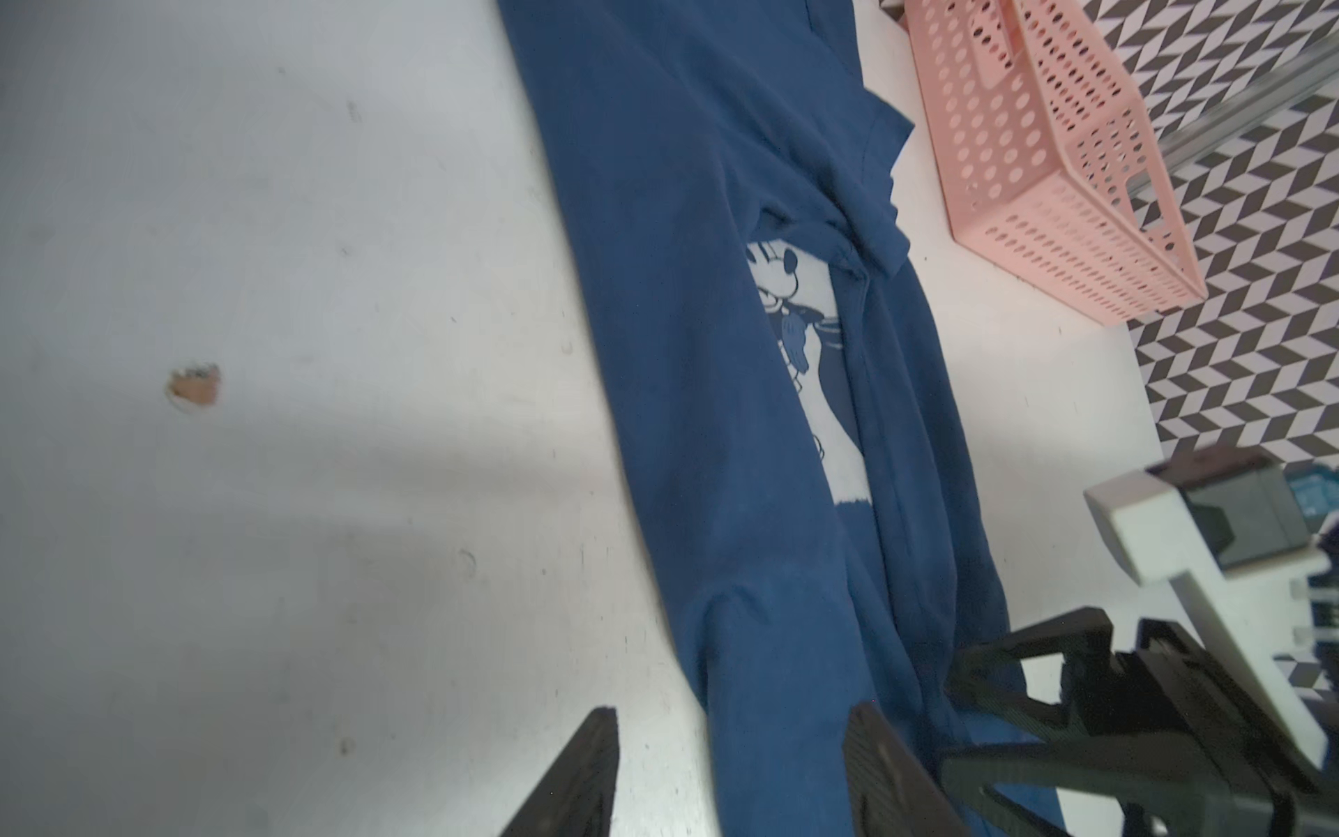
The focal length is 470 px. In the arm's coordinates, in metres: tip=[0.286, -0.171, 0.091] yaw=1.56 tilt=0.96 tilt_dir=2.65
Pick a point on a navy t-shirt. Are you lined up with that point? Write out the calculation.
Navy t-shirt: at (688, 290)
Where the gripper would land if lowered vertically: (569, 671)
Gap right in the picture ~ 0.030 m
Gap up in the picture ~ 0.137 m
Picture right, in the arm's axes = (cos(yaw), sin(yaw)) = (cos(1.56), sin(1.56)) = (0.011, 1.000)
Picture up, in the arm's axes = (-sin(yaw), cos(yaw)) = (-1.000, 0.011)
Move = gap right * picture right + gap up * picture up = 0.030 * (0.011, 1.000) + 0.137 * (-1.000, 0.011) = (-0.137, 0.032) m
Goal = tip + move = (0.286, -0.171) + (-0.137, 0.032) = (0.149, -0.139) m
Length of the move = sqrt((-0.137)**2 + 0.032**2) = 0.141 m
Lined up (within 0.02 m)? 0.141 >= 0.02, so no
